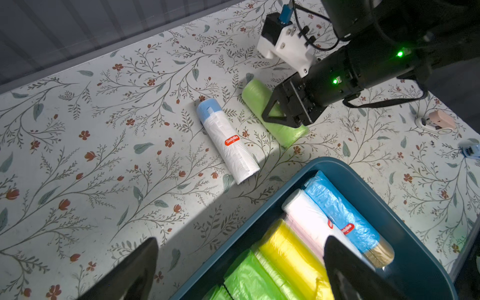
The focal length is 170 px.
If the end effector should aim straight at the bright green roll at (255,94), what in-plane move is needed?
A) right by 0.030m; down by 0.033m
B) left by 0.030m; up by 0.033m
C) right by 0.030m; up by 0.033m
D) left by 0.030m; down by 0.033m
Answer: C
